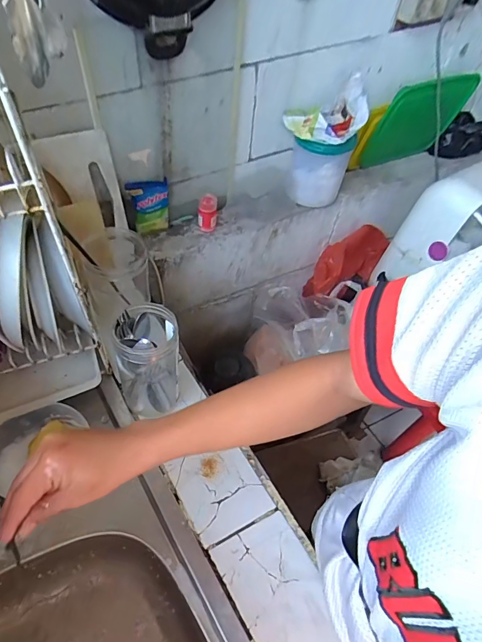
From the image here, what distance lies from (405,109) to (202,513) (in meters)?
1.08

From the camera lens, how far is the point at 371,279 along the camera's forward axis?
113.2 cm

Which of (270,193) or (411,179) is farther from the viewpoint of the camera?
(411,179)

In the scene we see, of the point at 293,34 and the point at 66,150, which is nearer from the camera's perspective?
the point at 66,150

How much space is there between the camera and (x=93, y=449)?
303 mm

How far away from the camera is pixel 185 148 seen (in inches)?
36.29

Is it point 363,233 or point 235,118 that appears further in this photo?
point 363,233

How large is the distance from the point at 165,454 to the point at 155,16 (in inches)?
27.18

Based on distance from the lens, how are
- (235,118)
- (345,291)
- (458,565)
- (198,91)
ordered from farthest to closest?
(345,291) > (235,118) > (198,91) > (458,565)

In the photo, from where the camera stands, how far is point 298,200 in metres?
1.06

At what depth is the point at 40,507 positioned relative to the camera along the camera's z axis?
290 millimetres

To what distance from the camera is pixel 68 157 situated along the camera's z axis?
75.1 cm

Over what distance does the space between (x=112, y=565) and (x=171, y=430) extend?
1.130ft

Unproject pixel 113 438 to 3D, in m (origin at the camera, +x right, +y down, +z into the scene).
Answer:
(-0.118, 0.111, 0.321)

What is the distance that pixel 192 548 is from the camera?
0.46 m

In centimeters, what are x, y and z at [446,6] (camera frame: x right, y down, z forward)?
(43.0, -65.2, 102.8)

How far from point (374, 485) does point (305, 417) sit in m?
0.09

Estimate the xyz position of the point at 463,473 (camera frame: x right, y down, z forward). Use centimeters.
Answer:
(11.7, 8.6, 20.7)

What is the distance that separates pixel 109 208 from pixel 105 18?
0.30m

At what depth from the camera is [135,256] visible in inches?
28.09

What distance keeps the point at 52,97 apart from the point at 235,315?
27.34 inches

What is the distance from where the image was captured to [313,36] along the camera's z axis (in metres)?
0.93

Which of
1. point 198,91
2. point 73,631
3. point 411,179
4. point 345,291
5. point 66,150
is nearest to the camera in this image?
point 73,631
